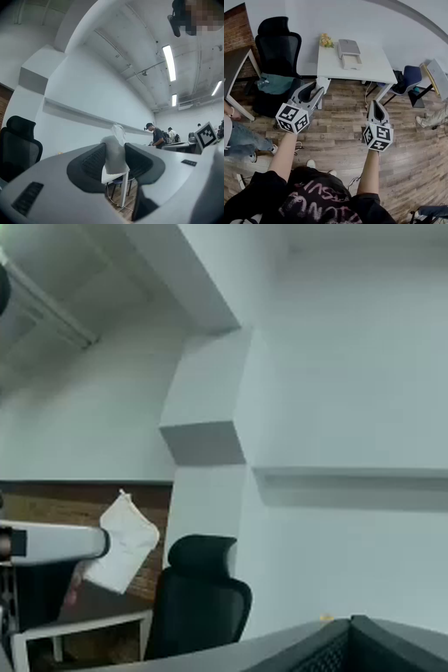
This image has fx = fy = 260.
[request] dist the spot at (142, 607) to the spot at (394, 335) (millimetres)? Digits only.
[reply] 1897
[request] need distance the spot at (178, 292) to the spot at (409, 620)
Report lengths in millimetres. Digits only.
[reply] 1705
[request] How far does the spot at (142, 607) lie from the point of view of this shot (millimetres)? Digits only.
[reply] 1369
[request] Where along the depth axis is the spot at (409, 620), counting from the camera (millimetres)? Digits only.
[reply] 698
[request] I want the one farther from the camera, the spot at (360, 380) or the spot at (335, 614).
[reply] spot at (360, 380)
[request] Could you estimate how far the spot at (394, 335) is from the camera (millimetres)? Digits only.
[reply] 1022
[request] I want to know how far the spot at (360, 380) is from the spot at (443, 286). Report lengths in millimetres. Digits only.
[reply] 804
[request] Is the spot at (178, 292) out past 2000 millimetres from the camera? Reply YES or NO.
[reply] NO
